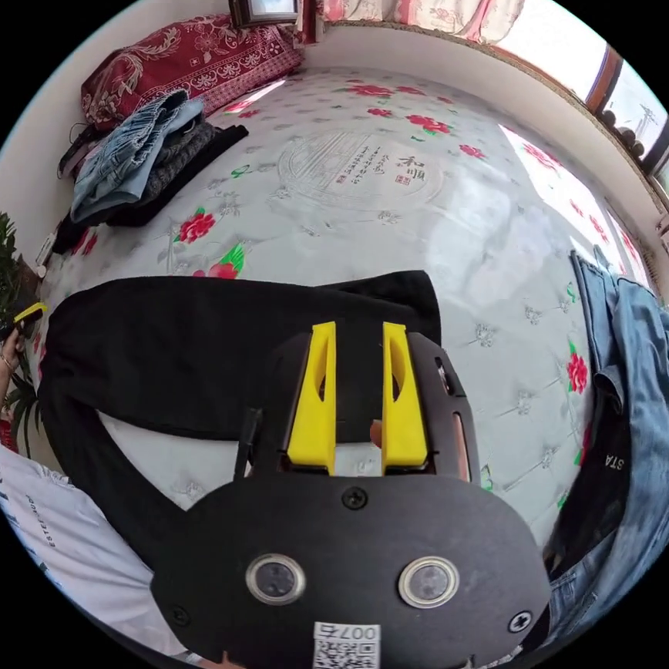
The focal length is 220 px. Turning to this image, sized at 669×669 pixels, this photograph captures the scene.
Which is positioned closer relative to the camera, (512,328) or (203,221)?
(512,328)

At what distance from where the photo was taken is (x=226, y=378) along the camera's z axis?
0.804ft

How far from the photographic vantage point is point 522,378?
0.773 feet

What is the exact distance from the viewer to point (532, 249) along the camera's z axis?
295 millimetres

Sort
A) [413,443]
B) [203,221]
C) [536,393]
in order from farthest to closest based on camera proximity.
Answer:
1. [203,221]
2. [536,393]
3. [413,443]

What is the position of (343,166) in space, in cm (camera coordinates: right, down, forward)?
(1.3, -33.6, 35.7)

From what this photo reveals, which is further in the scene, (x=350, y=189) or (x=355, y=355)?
(x=350, y=189)

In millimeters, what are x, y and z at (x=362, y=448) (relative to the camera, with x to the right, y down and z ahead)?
(31, 130, 225)

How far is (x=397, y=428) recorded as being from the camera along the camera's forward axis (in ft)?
0.214

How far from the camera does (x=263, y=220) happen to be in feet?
1.050

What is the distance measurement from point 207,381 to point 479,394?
0.345 meters

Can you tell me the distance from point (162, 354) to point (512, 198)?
2.460 feet

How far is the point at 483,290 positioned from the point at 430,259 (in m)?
0.095

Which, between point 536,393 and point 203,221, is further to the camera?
point 203,221

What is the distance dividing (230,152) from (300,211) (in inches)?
13.51

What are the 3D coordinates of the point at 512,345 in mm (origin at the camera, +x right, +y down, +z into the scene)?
(257, 17, 249)

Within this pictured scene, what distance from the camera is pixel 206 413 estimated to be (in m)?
0.234

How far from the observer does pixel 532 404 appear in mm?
224

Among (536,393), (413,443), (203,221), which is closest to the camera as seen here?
(413,443)

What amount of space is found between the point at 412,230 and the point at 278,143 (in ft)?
1.337

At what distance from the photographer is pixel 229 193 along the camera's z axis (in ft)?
1.145

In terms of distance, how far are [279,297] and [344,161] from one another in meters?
0.338

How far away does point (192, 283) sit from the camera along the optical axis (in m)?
0.275
